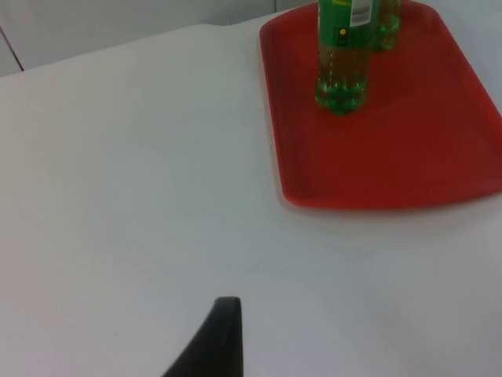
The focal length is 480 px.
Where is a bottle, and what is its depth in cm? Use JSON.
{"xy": [347, 21], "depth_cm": 48.4}
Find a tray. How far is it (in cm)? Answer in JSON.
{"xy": [422, 143], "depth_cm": 54.4}
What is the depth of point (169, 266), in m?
0.463
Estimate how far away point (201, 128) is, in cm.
58.7
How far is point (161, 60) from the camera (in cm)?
68.5
